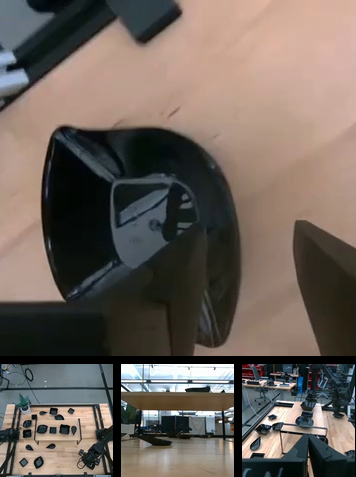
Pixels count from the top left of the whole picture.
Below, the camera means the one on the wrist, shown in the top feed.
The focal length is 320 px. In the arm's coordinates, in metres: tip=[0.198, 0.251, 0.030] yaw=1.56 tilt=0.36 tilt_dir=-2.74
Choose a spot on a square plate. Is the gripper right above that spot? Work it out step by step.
Square plate: at (130, 229)
Going straight down, the gripper lands at: (258, 218)
Error right in the image: about -0.052 m
Error up in the image: about -0.003 m
Image right, in the arm's axes = (cos(yaw), sin(yaw)) = (cos(1.56), sin(1.56)) = (0.011, 1.000)
Image up, in the arm's axes = (-sin(yaw), cos(yaw)) = (-1.000, 0.011)
Move = error right * image right + error up * image up = -0.052 * (0.011, 1.000) + (-0.003) * (-1.000, 0.011) = (0.002, -0.052) m
New position = tip + move = (0.198, 0.251) + (0.002, -0.052) = (0.200, 0.199) m
Distance to move = sqrt(0.002^2 + (-0.052)^2) = 0.052 m
Lined up (within 0.02 m)? 0.052 >= 0.02, so no
